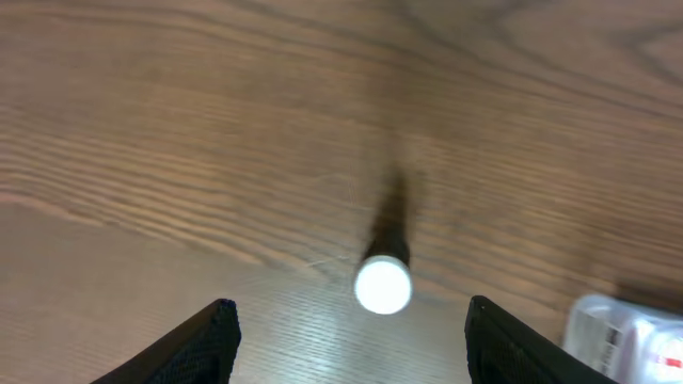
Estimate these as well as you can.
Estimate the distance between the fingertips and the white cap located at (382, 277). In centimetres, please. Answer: 9.8
